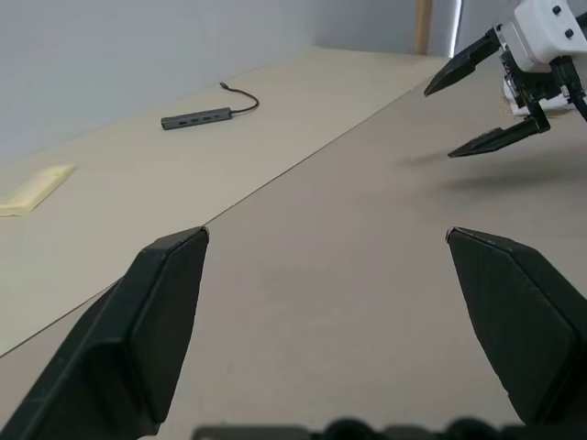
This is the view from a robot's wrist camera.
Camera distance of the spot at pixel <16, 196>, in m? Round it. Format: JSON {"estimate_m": 0.44}
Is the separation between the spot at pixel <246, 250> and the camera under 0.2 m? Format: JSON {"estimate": false}
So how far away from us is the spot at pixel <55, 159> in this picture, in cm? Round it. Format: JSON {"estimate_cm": 53}
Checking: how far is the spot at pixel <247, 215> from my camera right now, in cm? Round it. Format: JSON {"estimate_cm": 36}
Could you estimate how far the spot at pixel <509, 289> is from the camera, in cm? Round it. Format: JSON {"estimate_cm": 8}
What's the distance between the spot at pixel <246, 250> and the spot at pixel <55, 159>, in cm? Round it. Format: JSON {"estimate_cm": 40}
